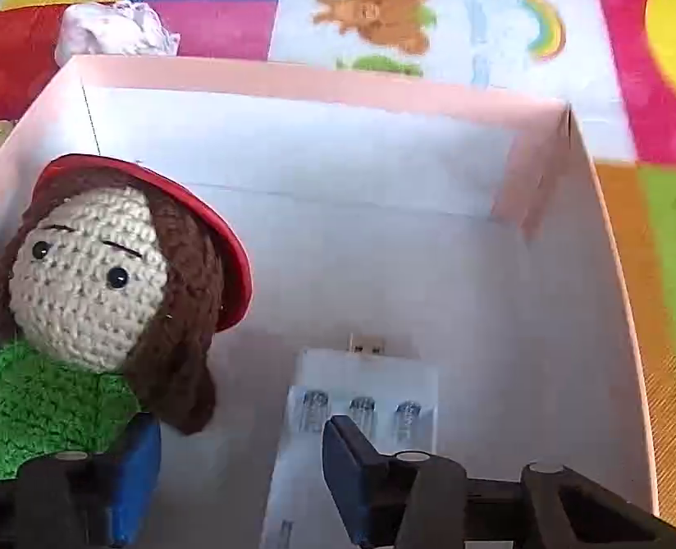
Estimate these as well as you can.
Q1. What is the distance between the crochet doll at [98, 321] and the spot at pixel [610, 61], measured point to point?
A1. Around 12.2 inches.

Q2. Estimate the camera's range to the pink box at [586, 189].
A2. Around 7.5 inches.

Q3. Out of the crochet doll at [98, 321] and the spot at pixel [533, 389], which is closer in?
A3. The crochet doll at [98, 321].

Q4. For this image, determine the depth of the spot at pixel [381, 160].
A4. Around 9.5 inches.

